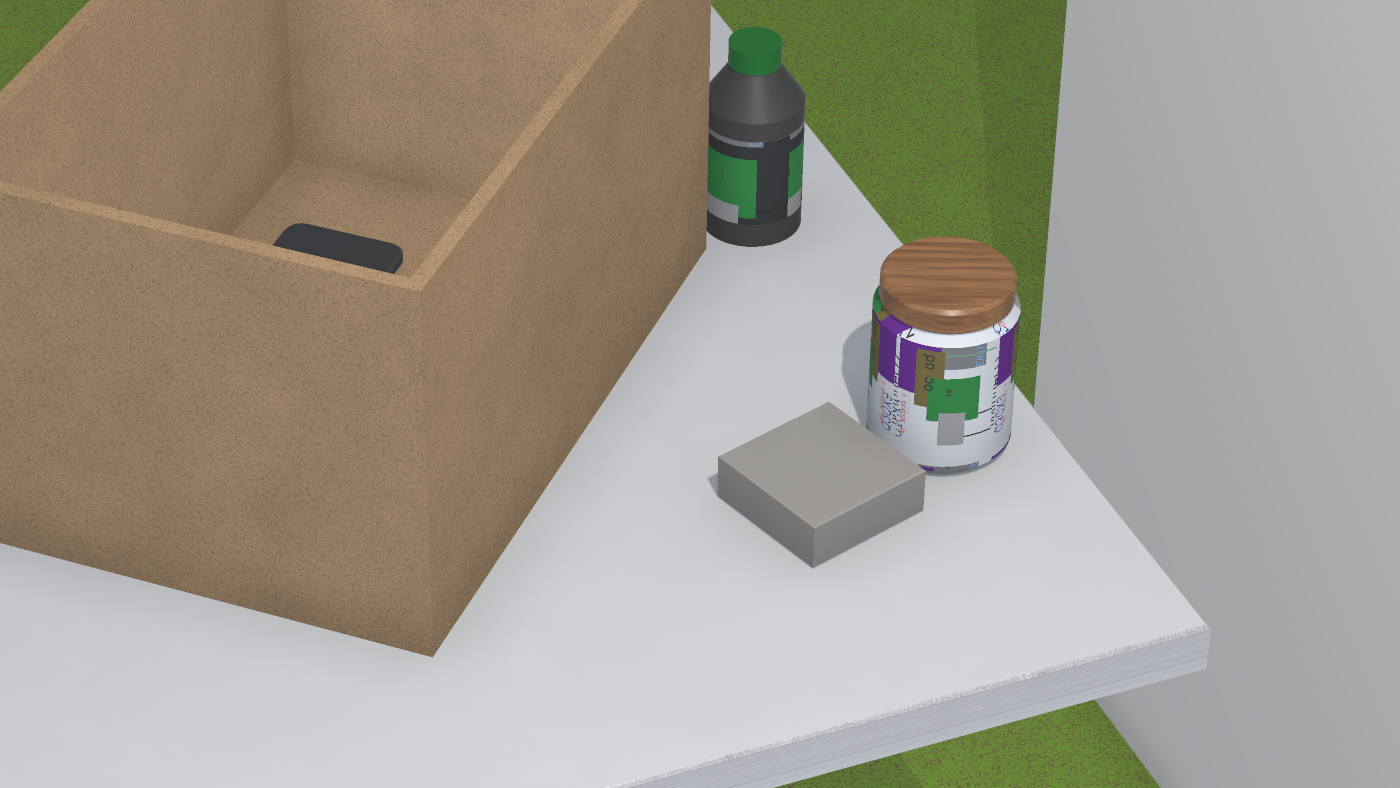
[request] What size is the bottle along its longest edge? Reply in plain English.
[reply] close to 0.13 m
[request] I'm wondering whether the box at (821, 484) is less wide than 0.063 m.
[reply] no
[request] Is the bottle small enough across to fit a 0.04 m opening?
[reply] no
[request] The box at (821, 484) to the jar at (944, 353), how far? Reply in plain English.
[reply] Around 0.09 m, point to point.
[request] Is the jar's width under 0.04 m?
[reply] no
